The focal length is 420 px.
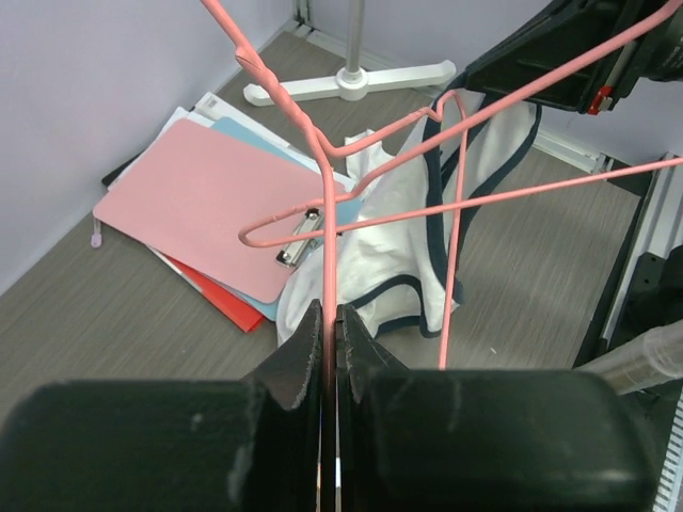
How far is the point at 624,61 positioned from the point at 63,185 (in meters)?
0.663

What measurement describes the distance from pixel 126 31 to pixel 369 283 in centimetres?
47.3

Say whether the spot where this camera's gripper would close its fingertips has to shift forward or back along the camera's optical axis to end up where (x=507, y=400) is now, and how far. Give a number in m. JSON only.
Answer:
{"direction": "back", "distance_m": 0.116}

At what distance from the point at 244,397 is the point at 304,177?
2.032 feet

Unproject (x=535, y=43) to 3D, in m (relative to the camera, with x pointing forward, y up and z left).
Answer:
(0.277, 0.144, -0.129)

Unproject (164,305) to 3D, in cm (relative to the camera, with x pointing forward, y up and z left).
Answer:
(57.1, -6.5, 24.3)

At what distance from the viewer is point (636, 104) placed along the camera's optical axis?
657 millimetres

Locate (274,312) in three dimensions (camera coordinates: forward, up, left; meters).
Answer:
(0.545, -0.070, 0.088)

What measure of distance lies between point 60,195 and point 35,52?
0.195 metres

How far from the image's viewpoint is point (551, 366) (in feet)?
1.780

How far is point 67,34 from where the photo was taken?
1.629ft

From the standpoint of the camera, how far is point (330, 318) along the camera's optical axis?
0.445ft

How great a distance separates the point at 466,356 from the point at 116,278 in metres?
0.493

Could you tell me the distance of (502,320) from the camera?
1.866 feet

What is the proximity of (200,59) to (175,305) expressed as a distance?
417mm

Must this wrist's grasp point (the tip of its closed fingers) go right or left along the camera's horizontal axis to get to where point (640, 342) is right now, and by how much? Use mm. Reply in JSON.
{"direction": "right", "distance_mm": 145}

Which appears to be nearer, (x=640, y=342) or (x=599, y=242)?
(x=640, y=342)

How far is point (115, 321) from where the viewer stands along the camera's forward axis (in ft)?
1.839

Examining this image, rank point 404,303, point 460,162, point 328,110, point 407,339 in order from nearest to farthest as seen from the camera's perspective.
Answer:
point 460,162 < point 404,303 < point 407,339 < point 328,110

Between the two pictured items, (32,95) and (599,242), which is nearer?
(32,95)

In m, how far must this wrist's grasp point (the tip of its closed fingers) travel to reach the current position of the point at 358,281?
0.316

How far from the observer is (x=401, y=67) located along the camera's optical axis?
29.49 inches

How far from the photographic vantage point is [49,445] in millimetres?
30

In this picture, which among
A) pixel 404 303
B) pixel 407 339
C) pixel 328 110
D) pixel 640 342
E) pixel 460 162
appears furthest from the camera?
pixel 328 110

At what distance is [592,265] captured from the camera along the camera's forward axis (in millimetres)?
607

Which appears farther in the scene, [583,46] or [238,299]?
[238,299]

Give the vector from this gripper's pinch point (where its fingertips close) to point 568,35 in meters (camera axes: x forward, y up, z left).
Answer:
(0.119, 0.163, -0.150)
